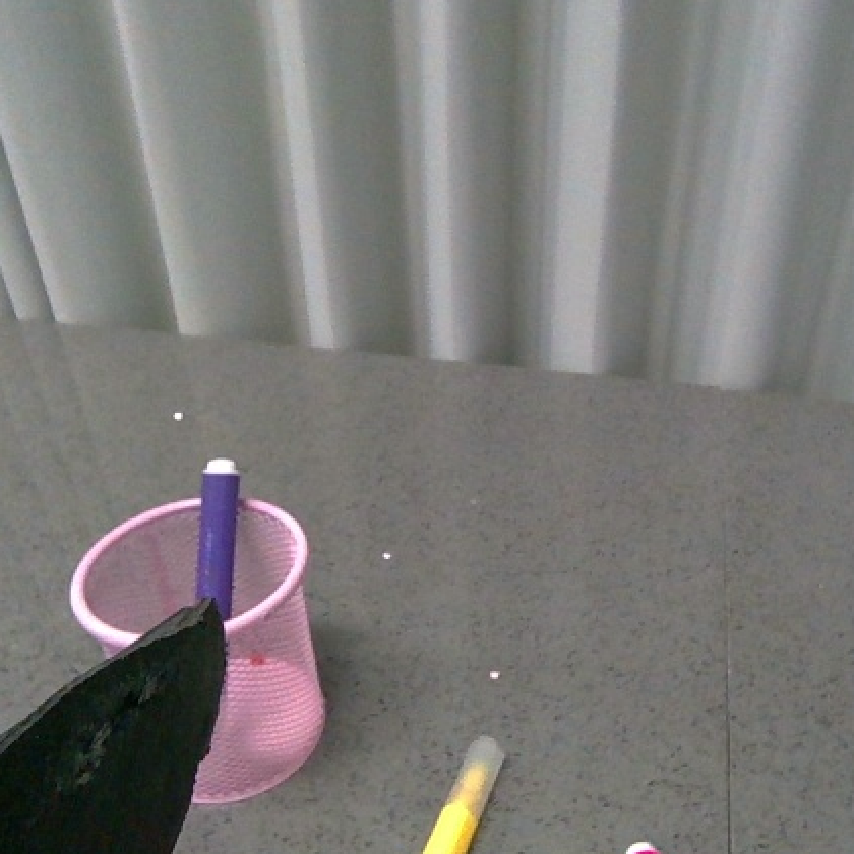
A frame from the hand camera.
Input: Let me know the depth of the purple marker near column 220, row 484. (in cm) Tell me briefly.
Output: Close to 33.3 centimeters.
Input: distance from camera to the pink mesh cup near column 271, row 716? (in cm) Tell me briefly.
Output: It's 32.3 centimeters away.
